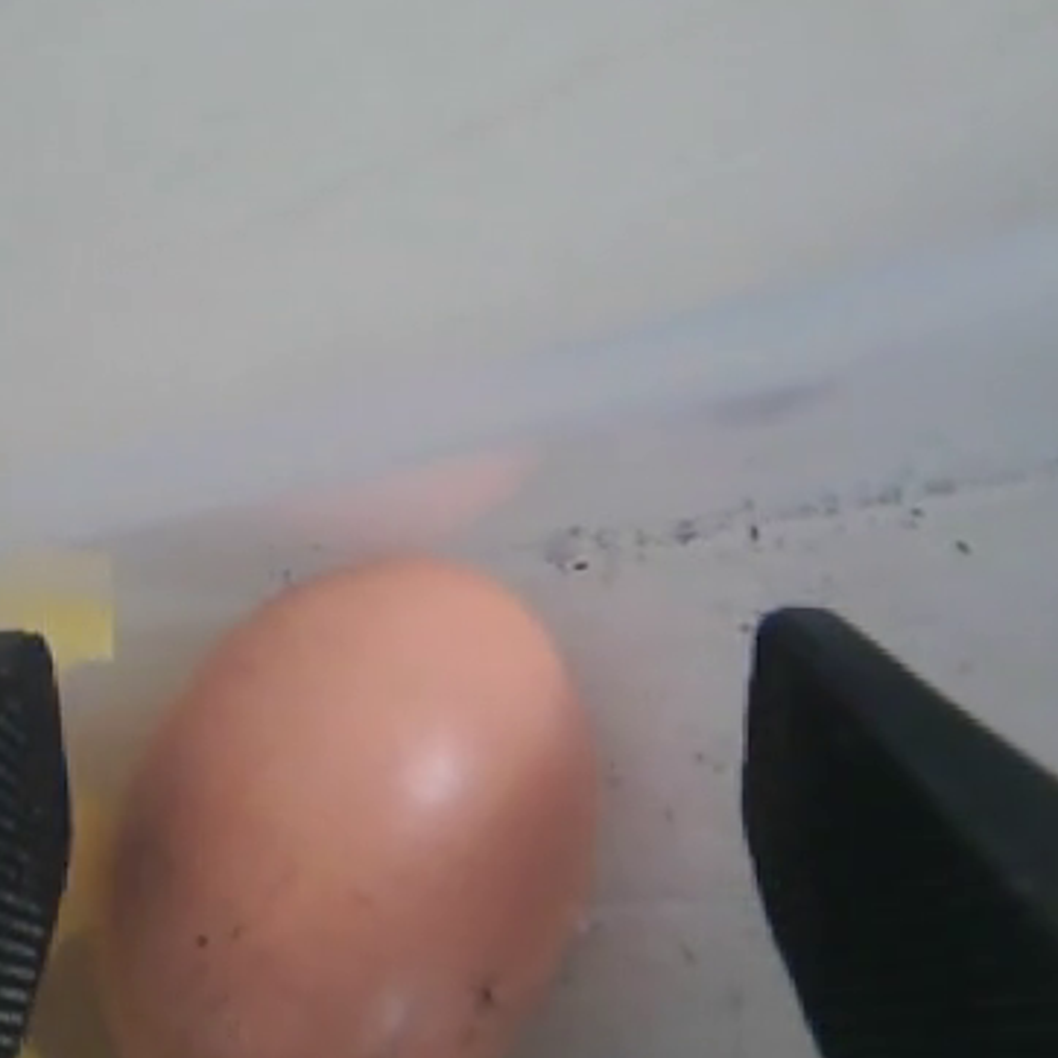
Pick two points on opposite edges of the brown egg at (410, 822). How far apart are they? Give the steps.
True span ≈ 4.3 cm
Opposite edges: (124, 822), (594, 822)
Apparent span = 594 − 124 = 470 px
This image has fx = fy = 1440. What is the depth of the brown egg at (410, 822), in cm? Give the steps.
Distance = focal length × true span / apparent span = 1440 × 4.3 / 470 = 13.2 cm
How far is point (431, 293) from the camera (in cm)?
17.5
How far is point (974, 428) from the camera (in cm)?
13.8
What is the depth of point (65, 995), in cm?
14.1
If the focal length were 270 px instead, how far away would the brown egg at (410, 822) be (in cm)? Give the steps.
Distance = focal length × true span / apparent span = 270 × 4.3 / 470 = 2.5 cm
